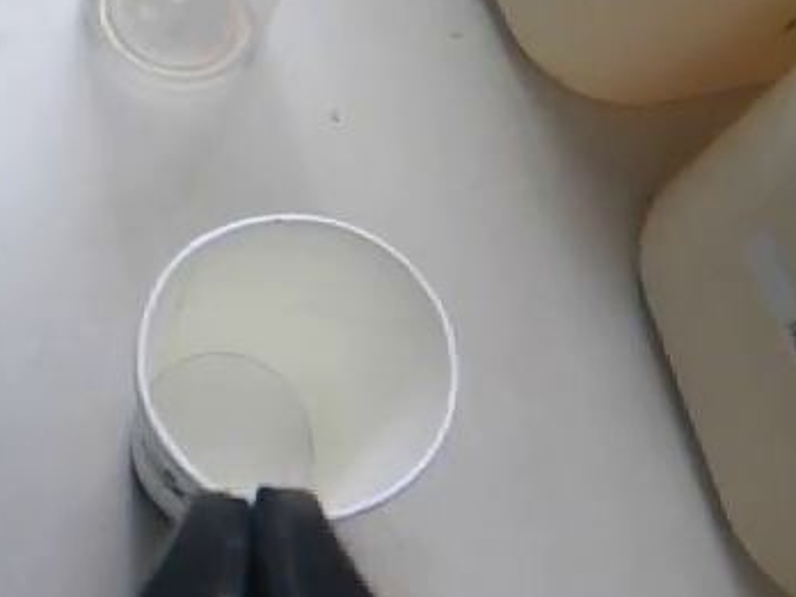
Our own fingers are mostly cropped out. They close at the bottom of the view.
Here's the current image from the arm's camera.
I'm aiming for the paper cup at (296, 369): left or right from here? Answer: Right.
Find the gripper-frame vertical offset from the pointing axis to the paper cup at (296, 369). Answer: Down 7.0 cm.
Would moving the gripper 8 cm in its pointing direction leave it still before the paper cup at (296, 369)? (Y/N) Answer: Y
